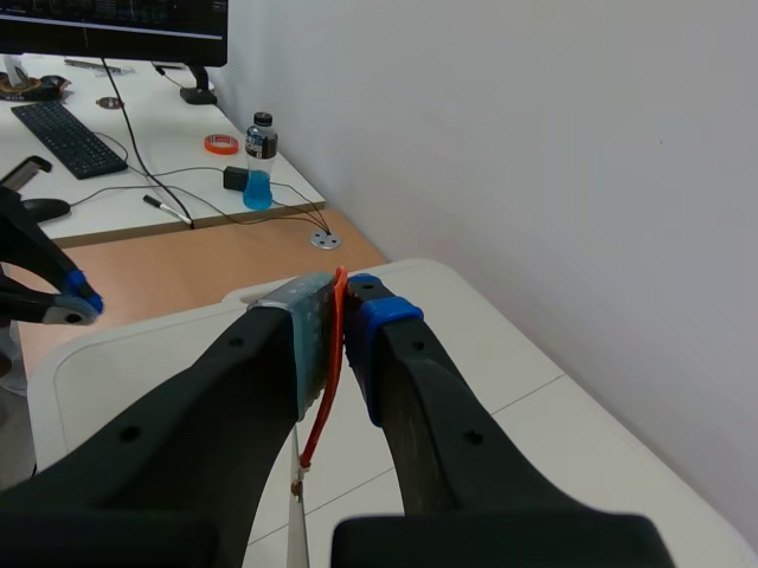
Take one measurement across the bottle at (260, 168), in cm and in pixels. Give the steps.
True size ≈ 22.2 cm
Edge pixels: (258, 209), (263, 113)
Apparent size = √((263 − 258)² + (209 − 113)²) = 96 px
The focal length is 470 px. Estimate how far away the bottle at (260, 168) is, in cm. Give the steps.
Depth = focal length × true size / apparent size = 470 × 22.2 / 96 = 108.7 cm
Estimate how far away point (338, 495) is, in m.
0.417
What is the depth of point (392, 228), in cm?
102.9
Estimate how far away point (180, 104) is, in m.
1.455
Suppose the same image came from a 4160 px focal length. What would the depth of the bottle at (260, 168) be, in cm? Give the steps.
Depth = focal length × true size / apparent size = 4160 × 22.2 / 96 = 962.0 cm
